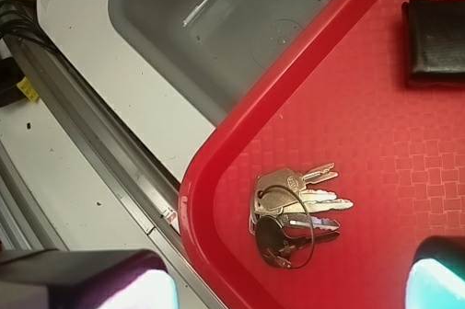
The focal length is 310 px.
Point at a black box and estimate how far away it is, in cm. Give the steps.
Pixel: (447, 49)
Opposite edges: (445, 0), (449, 86)
Span in pixels = sqrt((449 - 445)^2 + (86 - 0)^2) = 86 px
Real span ≈ 4.9 cm
Depth = focal length * real span / span in pixels = 310 * 4.9 / 86 = 17.7 cm
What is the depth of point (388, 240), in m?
0.180
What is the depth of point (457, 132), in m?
0.178
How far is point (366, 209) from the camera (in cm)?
18.4
